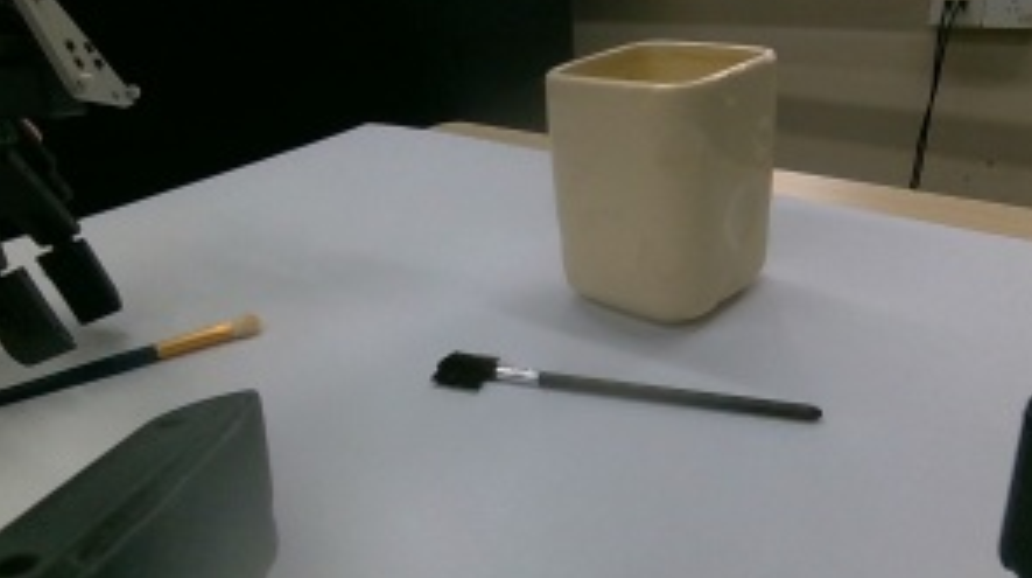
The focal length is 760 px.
width (the cream cup): 9.9 centimetres
larger camera distance the short black brush @ x=648, y=397 or the gold-ferruled brush @ x=89, y=369: the gold-ferruled brush
camera-to-cream cup distance: 30.9 centimetres
true distance the gold-ferruled brush @ x=89, y=369 to the short black brush @ x=648, y=397: 26.7 centimetres
